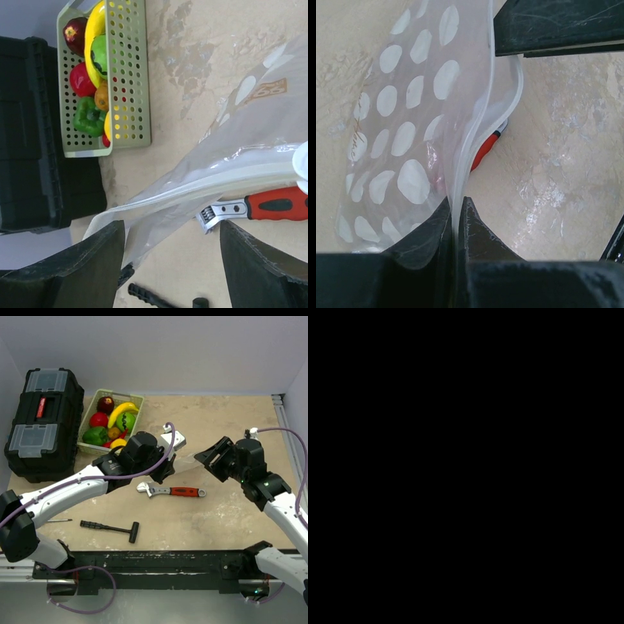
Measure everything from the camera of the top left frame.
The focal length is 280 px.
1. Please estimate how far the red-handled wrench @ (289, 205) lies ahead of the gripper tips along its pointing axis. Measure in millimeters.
98
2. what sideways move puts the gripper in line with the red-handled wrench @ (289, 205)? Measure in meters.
right: 0.125
